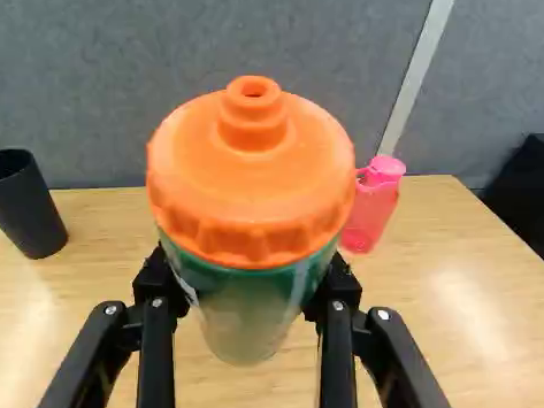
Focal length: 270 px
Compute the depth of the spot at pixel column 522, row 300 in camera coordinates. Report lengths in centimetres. 45.7 centimetres
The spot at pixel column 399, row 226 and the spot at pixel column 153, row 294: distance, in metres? 0.527 metres
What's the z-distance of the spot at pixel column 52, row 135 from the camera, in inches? 19.0 inches
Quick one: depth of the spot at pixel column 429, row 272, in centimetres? 48.0 centimetres
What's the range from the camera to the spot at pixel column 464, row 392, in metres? 0.353 metres
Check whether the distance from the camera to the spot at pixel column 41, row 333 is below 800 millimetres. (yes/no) yes
